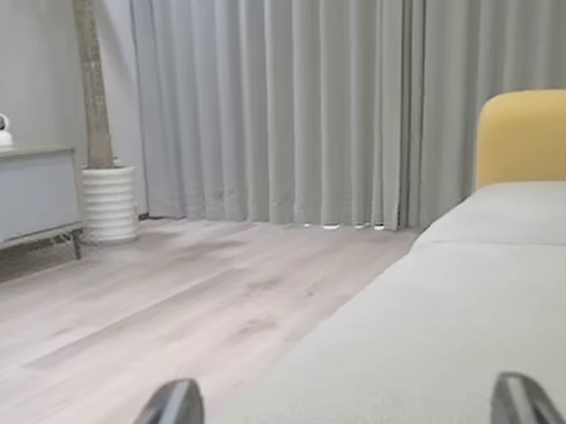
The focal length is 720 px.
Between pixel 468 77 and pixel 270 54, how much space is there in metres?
1.05

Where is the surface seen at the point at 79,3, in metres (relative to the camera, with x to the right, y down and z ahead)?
(-0.945, -0.957, 3.682)

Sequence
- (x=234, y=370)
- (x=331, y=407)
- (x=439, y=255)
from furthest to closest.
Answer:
(x=234, y=370) > (x=439, y=255) > (x=331, y=407)

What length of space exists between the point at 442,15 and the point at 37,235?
2.15 metres

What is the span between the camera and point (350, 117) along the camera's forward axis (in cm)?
389.1

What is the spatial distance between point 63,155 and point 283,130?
49.87 inches

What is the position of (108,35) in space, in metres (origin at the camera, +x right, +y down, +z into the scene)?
(-0.898, -0.898, 4.055)

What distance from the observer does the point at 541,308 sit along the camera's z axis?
3.288 feet

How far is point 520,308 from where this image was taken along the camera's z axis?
1.00 metres

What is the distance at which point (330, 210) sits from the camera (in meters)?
3.99

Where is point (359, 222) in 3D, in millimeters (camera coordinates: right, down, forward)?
(417, 59, 3934)

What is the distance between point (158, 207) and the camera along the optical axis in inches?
174.10

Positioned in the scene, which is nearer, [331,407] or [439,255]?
[331,407]

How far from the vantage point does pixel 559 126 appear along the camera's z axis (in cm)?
267.0

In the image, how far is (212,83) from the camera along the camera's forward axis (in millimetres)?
4169

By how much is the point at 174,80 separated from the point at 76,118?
676 millimetres

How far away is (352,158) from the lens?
3912 millimetres

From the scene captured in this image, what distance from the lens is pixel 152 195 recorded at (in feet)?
14.53

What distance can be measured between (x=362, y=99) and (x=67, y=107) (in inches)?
57.69

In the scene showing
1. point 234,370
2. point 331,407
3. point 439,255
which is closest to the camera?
point 331,407

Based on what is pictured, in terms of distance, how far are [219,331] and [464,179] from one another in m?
1.96
